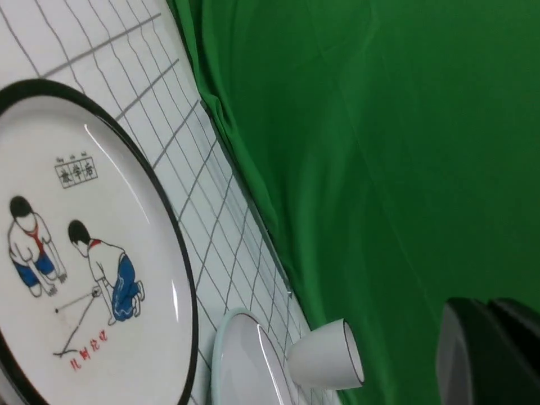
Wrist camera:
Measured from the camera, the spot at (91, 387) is twenty-six centimetres away.
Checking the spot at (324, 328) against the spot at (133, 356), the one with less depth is the spot at (133, 356).
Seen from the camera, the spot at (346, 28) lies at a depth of fifty-nine centimetres.
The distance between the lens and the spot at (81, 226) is thirty centimetres.
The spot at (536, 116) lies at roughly sixty-two centimetres from the camera.
